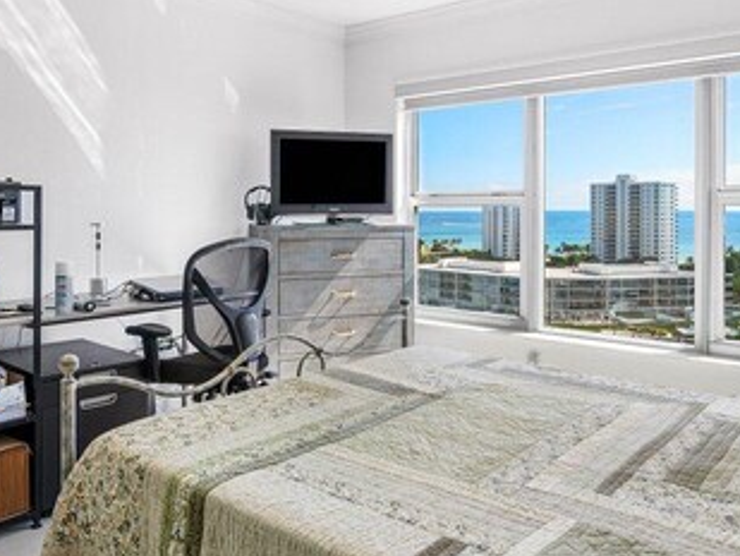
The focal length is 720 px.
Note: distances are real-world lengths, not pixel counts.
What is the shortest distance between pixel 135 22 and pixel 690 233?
3181 millimetres

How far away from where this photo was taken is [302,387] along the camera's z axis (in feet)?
7.97

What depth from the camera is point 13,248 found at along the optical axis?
3.43 metres

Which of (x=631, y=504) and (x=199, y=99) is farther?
(x=199, y=99)

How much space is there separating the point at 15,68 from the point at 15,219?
94 cm

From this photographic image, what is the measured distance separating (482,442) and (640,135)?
2.67 metres

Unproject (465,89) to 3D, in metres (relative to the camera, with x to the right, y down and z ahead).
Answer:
(0.59, -1.18, 4.42)

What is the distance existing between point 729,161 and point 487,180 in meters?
1.42

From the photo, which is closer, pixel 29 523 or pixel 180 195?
pixel 29 523

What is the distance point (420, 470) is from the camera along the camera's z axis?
1748 mm

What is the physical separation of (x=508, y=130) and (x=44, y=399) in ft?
9.95

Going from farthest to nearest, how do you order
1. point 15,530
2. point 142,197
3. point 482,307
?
point 482,307 → point 142,197 → point 15,530

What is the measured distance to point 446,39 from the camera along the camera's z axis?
4.49 meters

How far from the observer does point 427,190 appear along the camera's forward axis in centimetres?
493

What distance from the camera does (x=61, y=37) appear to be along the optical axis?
3.51m

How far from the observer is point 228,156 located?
4378 mm

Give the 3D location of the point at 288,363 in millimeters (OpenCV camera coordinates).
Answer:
(-469, 465, 4172)

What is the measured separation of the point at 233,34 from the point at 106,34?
2.83ft

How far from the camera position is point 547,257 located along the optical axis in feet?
14.5

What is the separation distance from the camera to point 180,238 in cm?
416

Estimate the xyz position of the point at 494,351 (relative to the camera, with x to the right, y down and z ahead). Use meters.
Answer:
(0.74, 0.42, 4.44)

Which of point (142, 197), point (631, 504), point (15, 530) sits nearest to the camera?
point (631, 504)

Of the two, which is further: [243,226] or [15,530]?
[243,226]
